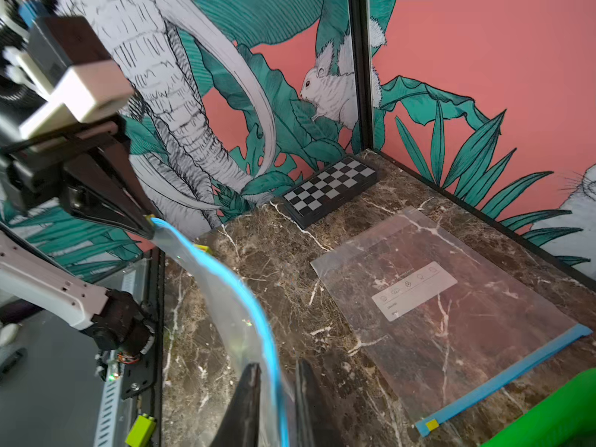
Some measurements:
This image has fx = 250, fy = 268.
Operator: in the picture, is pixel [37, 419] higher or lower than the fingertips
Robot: lower
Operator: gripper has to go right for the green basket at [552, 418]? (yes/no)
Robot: yes
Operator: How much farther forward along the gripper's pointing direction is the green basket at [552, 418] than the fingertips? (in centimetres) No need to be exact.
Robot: about 8 cm
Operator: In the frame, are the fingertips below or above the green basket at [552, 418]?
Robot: above
